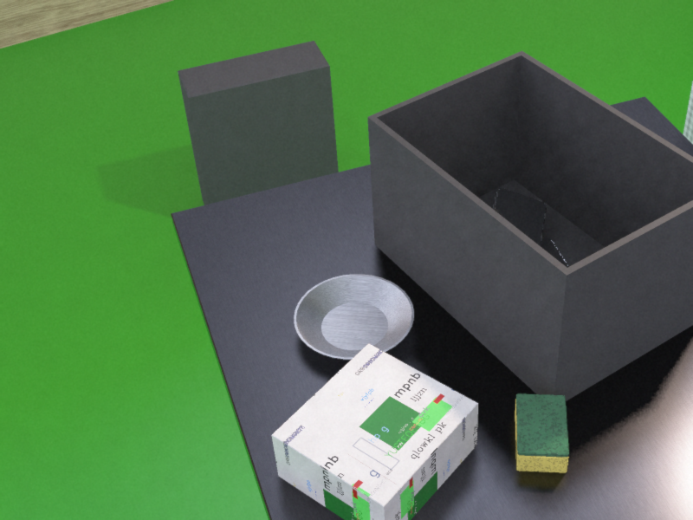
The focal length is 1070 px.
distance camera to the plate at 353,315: 4.7 ft
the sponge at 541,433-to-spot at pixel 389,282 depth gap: 0.7 ft
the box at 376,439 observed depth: 3.9 ft
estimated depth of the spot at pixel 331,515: 3.9 ft
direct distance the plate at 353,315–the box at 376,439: 0.9 ft
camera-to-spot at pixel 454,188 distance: 4.2 ft
